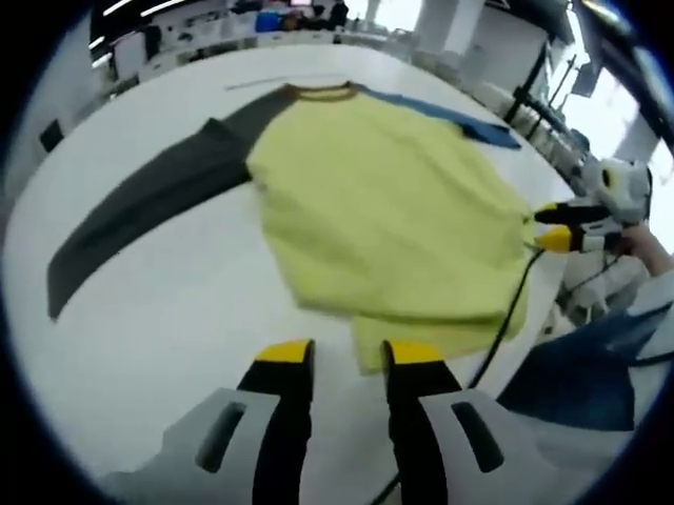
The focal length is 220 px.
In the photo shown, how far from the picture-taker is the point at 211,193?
0.167 meters

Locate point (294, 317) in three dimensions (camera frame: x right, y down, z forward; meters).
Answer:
(-0.031, 0.043, 0.129)

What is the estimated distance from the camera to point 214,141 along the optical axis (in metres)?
0.204

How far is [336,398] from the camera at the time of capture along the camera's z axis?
10.7cm

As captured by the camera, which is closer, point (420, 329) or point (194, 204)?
point (420, 329)

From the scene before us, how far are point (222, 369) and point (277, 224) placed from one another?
106 mm

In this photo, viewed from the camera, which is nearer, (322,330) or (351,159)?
(322,330)

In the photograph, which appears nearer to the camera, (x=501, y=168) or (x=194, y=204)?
(x=194, y=204)

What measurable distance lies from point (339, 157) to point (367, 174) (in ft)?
0.108

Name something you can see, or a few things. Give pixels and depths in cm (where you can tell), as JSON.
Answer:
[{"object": "garment", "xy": [390, 210], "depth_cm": 17.5}, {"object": "white table", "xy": [158, 316]}, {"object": "dark grey sleeve", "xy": [137, 210]}, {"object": "person", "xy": [579, 379]}]

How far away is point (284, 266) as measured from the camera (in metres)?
0.142

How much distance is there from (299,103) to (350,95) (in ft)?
0.319

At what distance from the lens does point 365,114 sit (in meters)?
0.280

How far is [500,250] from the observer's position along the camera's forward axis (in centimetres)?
17.9

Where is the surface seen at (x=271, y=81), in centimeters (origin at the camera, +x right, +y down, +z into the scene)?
(-14.9, -33.0, 33.8)

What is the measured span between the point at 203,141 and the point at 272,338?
23.3cm

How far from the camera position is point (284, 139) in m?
0.213

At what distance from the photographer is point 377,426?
9.9cm
